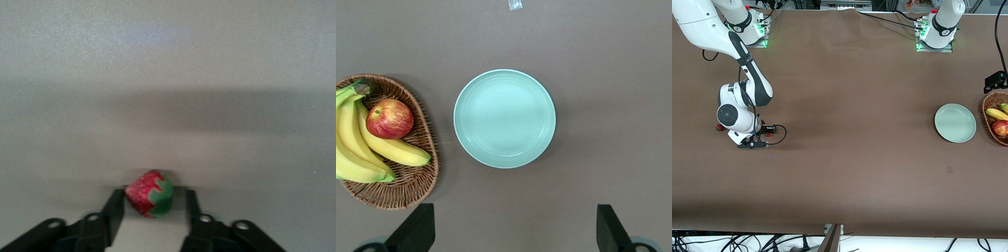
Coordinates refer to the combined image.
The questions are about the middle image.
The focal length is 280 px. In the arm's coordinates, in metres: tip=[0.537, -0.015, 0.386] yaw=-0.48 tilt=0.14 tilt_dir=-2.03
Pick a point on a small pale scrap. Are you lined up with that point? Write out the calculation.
Small pale scrap: pixel (513, 0)
Going straight down, the gripper lands at: (527, 94)
Offset right in the image ≈ -0.022 m
Offset up in the image ≈ 0.177 m
Image right, in the arm's axes = (cos(yaw), sin(yaw)) = (cos(-0.48), sin(-0.48)) = (0.887, -0.462)
Image up, in the arm's axes = (-sin(yaw), cos(yaw)) = (0.462, 0.887)
Move = offset right * image right + offset up * image up = -0.022 * (0.887, -0.462) + 0.177 * (0.462, 0.887) = (0.062, 0.167) m
Goal = tip + move = (0.537, -0.015) + (0.062, 0.167) = (0.599, 0.152) m
Distance to move = sqrt(0.062^2 + 0.167^2) = 0.178 m
Lined up (within 0.02 m)? 0.178 >= 0.02, so no
